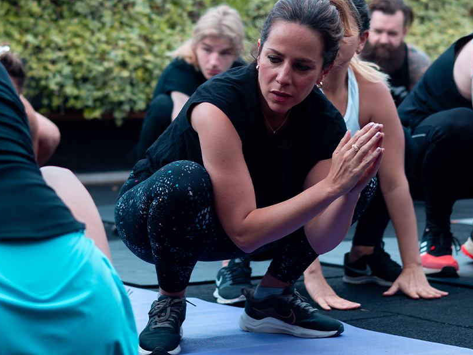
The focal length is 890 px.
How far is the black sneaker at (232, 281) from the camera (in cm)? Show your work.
Edge pixels: (232, 259), (232, 304)
Real span across the view ≈ 15.9 cm
Span in the image = 304 - 259 = 45 px
Distance = focal length × real span / span in the image = 890 × 15.9 / 45 = 314.5 cm
